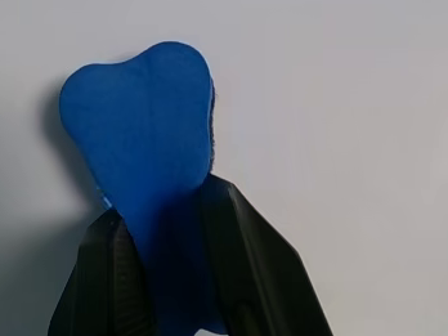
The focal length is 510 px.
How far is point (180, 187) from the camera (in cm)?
12.7
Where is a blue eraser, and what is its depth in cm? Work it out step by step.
Position in the image: (143, 124)
Edges: (124, 60), (207, 330)
Apparent span = √((207 − 124)² + (330 − 60)²) = 282 px
Actual span ≈ 7.3 cm
Depth = focal length × actual span ÷ apparent span = 510 × 7.3 ÷ 282 = 13.2 cm
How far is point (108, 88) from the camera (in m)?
0.129
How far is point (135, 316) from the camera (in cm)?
10.7
